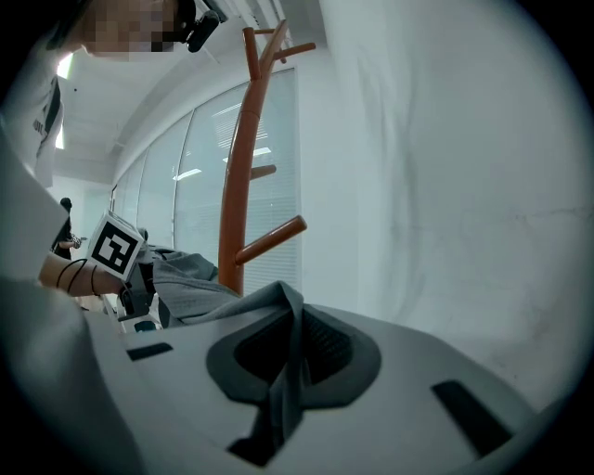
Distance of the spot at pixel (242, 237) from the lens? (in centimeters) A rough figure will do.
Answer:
17 centimeters
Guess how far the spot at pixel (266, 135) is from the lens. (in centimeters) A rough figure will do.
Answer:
74 centimeters
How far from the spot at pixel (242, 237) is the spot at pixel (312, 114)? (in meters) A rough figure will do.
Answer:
0.86 meters
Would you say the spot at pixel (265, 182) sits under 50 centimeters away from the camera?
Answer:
nope
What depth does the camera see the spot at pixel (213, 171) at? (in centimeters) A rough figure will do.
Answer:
81 centimeters
